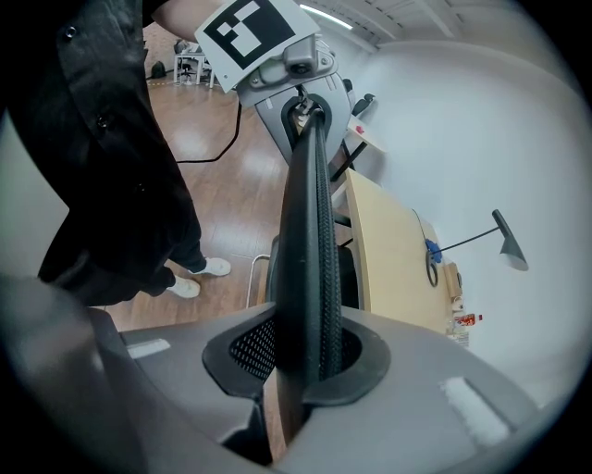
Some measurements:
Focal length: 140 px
How far away from the viewer does the point at column 412, row 254 sit? About 0.56 metres.
Which object, the point at column 332, row 165 or the point at column 287, row 171, has more distance to the camera? The point at column 332, row 165 sits farther back.
In this picture, how far from the camera is the point at column 351, row 120? It's roughly 1.31 metres from the lens.
Find the depth of the point at column 195, row 171. Close to 1.12 metres.
Assess if the point at column 185, row 172 is at a larger distance from the camera than the point at column 232, row 155. no
What is the Euclidean distance between the point at column 185, row 172 and the point at column 412, row 254? approx 1.83 metres
If I drew a straight line from the point at column 332, row 165 to the point at column 287, row 171, how long would it be? Roughly 0.94 metres in a straight line.
